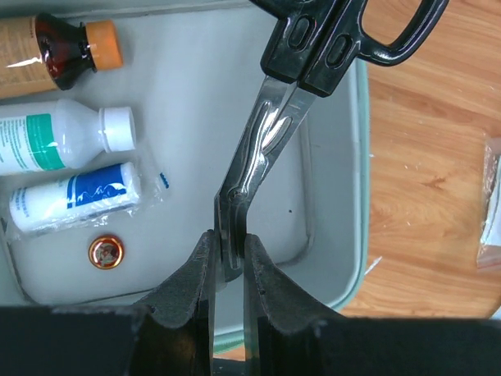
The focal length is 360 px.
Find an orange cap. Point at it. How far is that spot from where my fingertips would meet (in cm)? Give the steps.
Where the fingertips would meet: at (231, 242), depth ~ 14.9 cm
Orange cap: at (104, 45), depth ~ 21.3 cm
Forward = object depth - fingertip depth = 21.3 - 14.9 = 6.4 cm
Right of the fingertips ~ -7.7 cm
Down from the fingertips ~ -11.1 cm
Total distance = sqrt(forward**2 + right**2 + down**2) = sqrt(6.4**2 + (-7.7)**2 + (-11.1)**2) = 14.9 cm
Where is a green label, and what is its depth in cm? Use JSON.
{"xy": [36, 135], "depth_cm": 20.9}
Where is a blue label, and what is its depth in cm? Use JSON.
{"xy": [73, 197], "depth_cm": 23.4}
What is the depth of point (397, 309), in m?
0.349
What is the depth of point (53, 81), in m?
0.212
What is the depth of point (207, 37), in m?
0.254
